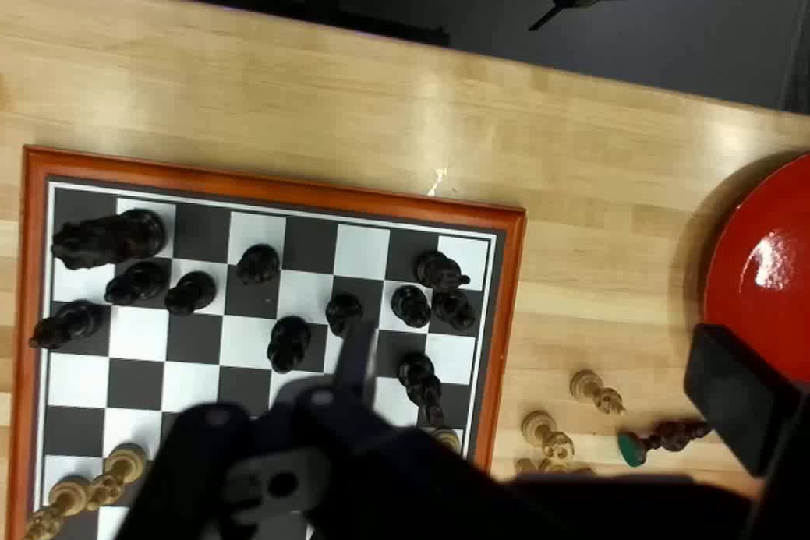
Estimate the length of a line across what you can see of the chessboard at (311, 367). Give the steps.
True size: about 36.8 cm
Edge pixels: (16, 353), (500, 376)
Size in pixels = sqrt((500 - 16)^2 + (376 - 353)^2) = 485 px
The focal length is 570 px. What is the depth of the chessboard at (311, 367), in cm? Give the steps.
Depth = focal length * true size / size in pixels = 570 * 36.8 / 485 = 43.2 cm
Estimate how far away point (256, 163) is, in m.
0.432
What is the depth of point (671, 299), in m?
0.510
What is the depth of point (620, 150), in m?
0.481
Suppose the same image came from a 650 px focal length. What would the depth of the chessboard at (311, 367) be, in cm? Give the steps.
Depth = focal length * true size / size in pixels = 650 * 36.8 / 485 = 49.3 cm
